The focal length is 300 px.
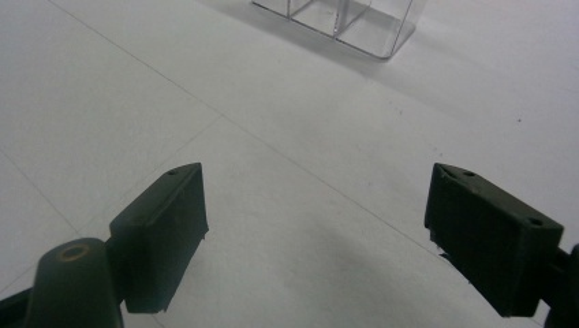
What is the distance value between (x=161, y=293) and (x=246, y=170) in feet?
0.303

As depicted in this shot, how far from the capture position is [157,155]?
16.0 cm

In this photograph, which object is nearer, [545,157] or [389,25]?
[545,157]

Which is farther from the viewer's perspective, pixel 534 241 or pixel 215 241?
pixel 215 241

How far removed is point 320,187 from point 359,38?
13.4 cm

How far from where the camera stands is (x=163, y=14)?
0.233 meters

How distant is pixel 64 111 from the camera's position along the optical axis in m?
0.174

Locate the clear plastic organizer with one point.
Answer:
[342,23]

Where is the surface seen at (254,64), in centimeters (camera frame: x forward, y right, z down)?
(20.3, -2.3, -6.7)

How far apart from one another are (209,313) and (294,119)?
0.110m

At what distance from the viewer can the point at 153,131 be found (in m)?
0.168

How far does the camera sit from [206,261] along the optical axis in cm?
13.0

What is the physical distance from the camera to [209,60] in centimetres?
20.4

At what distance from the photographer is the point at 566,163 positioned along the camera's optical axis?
6.51 inches

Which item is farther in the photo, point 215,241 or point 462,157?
point 462,157

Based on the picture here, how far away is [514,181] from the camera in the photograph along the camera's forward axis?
0.158 meters

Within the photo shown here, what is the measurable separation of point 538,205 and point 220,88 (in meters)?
0.189

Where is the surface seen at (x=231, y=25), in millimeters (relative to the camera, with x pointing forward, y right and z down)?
(227, -44, -106)
